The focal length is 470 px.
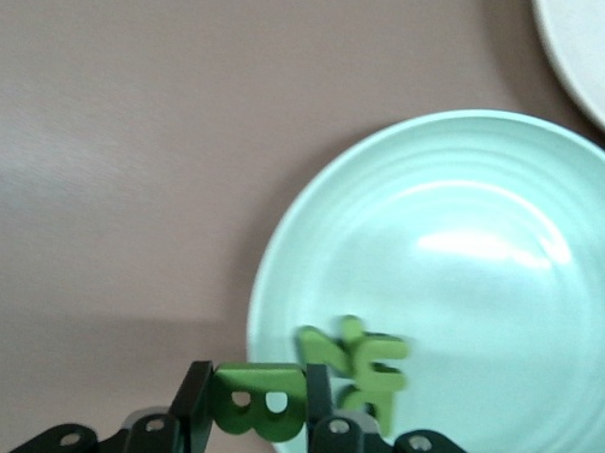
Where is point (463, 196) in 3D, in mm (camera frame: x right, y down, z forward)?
(76, -14, 222)

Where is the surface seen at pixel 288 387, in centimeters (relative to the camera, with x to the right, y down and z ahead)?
(-0.5, 5.1, 14.8)

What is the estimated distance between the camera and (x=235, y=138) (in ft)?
0.718

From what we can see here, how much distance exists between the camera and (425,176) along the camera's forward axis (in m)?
0.217

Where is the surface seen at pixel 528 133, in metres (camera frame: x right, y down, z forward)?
(0.098, -0.040, 0.205)

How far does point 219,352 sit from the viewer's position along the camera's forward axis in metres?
0.221

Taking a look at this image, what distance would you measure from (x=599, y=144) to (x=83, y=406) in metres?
0.282

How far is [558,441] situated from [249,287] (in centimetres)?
16.7

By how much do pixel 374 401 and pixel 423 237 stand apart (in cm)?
8.0

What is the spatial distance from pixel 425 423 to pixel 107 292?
0.164m

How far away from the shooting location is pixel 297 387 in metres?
0.148

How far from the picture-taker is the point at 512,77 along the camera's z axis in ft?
0.754

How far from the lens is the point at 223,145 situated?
219 millimetres

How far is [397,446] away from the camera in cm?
11.0

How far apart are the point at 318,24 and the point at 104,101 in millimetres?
107

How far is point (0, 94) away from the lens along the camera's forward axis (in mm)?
209

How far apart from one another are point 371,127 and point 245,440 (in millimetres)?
162

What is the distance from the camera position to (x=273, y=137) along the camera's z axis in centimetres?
22.0
